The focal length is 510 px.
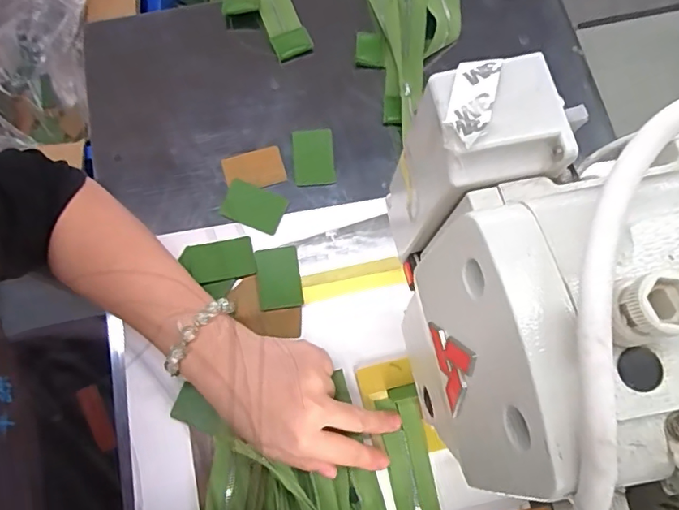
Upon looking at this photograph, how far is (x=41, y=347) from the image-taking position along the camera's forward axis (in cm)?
51.1

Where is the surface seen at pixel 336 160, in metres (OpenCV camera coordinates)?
(-0.003, -0.084, 0.453)

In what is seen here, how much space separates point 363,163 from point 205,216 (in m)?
0.146

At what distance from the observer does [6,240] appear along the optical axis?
1.330 feet

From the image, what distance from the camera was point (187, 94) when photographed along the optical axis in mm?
460

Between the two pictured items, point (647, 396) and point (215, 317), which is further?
point (215, 317)

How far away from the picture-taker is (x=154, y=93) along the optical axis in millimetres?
456

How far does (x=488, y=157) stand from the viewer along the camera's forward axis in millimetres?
188

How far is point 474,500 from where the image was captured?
38.2 cm

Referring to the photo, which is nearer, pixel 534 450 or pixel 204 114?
pixel 534 450

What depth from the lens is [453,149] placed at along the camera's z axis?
0.612 feet

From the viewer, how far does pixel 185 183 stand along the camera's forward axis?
1.438ft

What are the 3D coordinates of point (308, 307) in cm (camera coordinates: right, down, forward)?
(-2.5, 4.2, 41.4)

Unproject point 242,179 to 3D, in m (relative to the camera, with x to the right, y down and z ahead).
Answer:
(-0.085, -0.066, 0.444)

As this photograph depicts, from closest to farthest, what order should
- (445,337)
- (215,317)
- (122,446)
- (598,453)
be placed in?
1. (598,453)
2. (445,337)
3. (215,317)
4. (122,446)

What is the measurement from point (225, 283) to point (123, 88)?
0.672 ft

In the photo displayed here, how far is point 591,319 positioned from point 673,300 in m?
0.021

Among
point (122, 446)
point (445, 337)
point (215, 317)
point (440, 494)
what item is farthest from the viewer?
point (122, 446)

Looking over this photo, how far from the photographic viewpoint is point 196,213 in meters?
0.433

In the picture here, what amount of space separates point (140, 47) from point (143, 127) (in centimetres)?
8.5

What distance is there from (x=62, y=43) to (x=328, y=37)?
444 mm

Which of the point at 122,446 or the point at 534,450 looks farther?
the point at 122,446

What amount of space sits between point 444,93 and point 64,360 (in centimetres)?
49.4
